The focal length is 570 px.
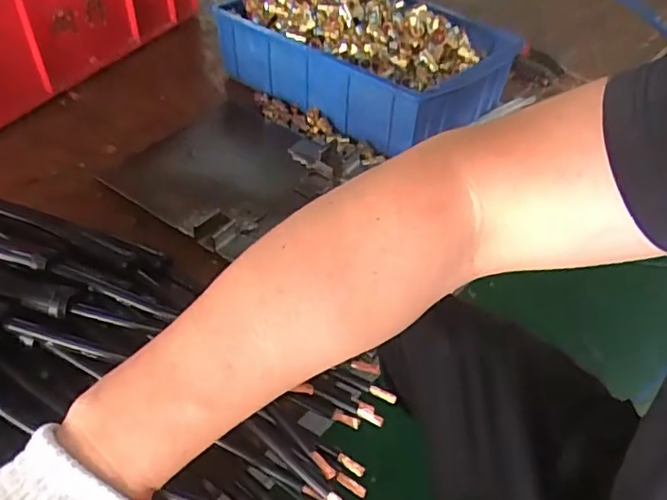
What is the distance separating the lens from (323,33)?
0.595 m

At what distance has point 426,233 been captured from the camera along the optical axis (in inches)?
11.89

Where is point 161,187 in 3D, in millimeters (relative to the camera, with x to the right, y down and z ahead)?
(-157, -57, 531)

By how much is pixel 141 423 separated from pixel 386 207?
0.532ft

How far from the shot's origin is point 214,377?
0.290 m

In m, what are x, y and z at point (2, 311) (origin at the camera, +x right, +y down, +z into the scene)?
(-0.196, 0.036, 0.347)

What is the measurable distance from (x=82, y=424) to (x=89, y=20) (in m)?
0.529

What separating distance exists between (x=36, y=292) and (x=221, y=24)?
1.380 feet

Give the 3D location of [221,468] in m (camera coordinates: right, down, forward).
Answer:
(-0.069, 0.135, 0.356)

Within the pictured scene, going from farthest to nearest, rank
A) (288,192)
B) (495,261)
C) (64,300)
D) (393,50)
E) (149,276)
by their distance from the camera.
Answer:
(393,50)
(288,192)
(149,276)
(64,300)
(495,261)

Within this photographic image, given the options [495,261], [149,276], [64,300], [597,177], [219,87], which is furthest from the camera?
[219,87]

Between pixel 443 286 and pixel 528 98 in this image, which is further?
pixel 528 98

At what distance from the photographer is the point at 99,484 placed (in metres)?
0.273

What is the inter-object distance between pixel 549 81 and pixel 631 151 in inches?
20.61

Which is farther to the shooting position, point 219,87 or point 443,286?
point 219,87

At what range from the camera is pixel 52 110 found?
62.6 centimetres

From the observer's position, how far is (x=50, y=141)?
0.583 m

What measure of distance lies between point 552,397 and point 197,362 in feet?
1.457

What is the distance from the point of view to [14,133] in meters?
0.596

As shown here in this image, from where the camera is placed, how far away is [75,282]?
0.376m

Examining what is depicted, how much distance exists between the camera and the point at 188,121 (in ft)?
1.982

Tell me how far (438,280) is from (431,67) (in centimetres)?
33.9

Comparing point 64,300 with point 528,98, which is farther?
point 528,98
